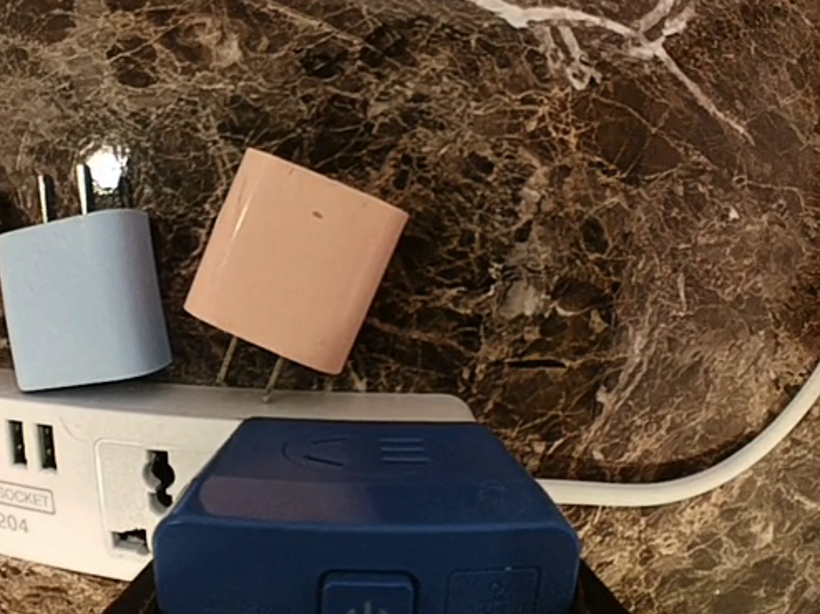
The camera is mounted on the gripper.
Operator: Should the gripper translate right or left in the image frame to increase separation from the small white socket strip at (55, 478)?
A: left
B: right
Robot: B
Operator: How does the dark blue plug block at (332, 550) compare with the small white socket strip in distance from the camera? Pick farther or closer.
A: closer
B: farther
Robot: A
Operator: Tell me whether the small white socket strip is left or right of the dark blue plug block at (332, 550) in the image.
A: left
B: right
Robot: A
